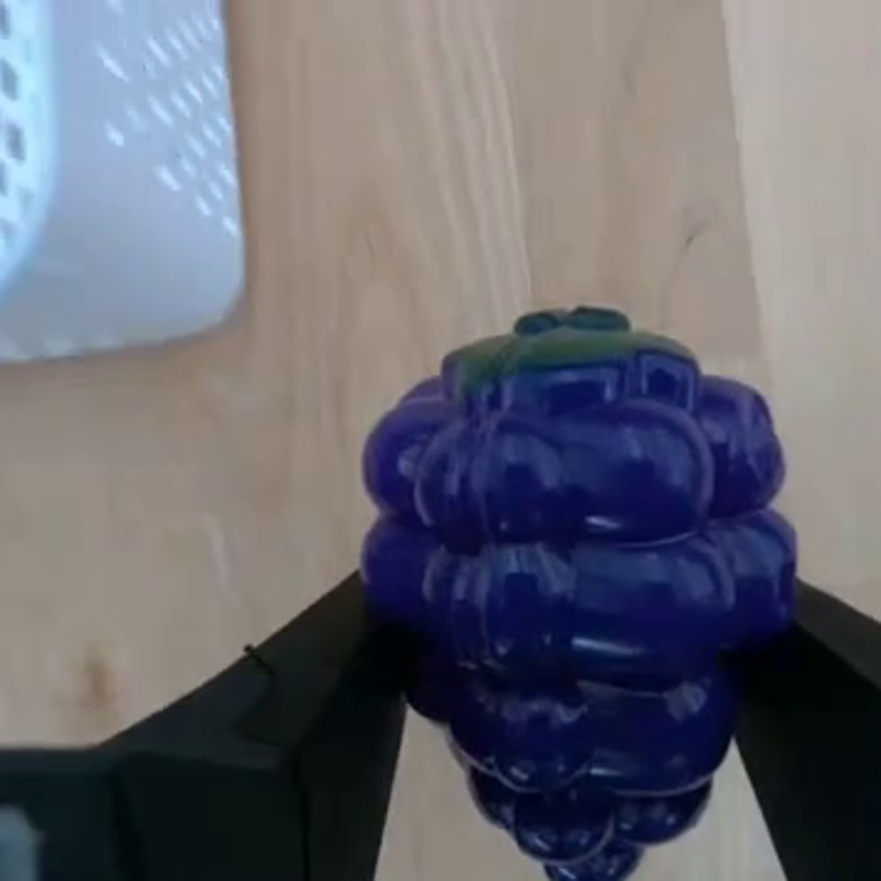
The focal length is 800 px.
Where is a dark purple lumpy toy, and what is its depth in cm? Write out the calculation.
Position in the image: (581, 546)
Edge pixels: (459, 348), (720, 759)
Size in pixels = √((720 − 459)² + (759 − 348)²) = 487 px
True size ≈ 5.3 cm
Depth = focal length × true size ÷ size in pixels = 800 × 5.3 ÷ 487 = 8.7 cm
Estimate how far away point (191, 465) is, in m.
0.18
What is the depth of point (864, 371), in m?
0.17
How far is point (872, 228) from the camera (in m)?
0.16
